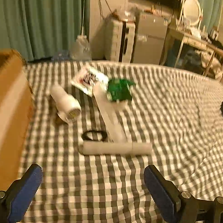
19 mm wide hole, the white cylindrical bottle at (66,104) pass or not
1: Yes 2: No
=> 2
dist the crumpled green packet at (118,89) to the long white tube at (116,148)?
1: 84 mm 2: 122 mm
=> 2
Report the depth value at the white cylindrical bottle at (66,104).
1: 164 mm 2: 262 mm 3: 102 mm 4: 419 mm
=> 2
